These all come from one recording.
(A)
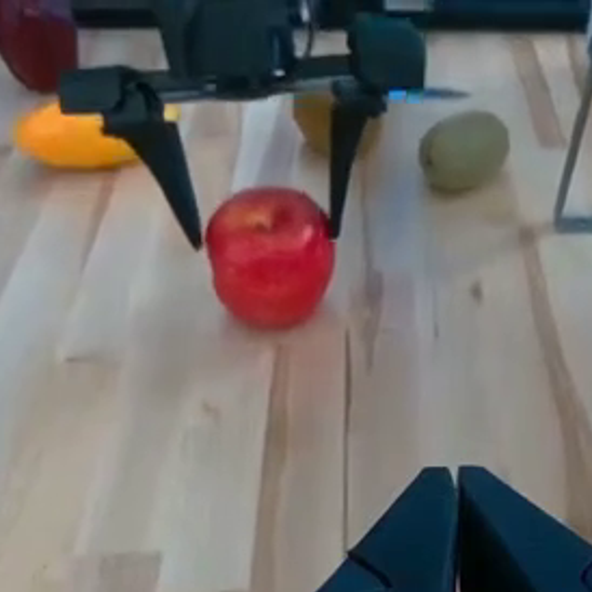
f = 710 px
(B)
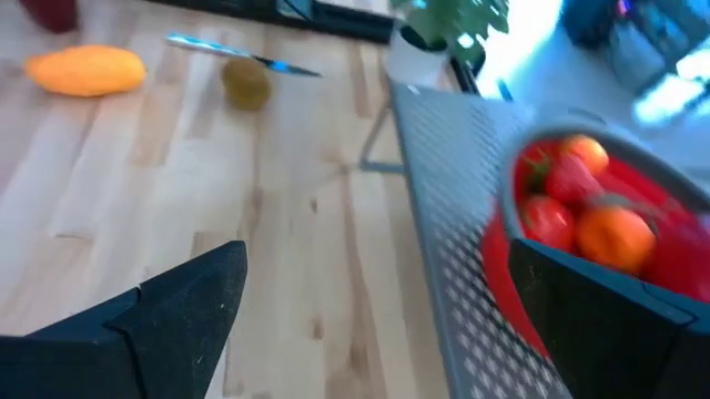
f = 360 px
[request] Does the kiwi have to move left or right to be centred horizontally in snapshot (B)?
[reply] Right
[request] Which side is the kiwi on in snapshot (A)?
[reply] Right
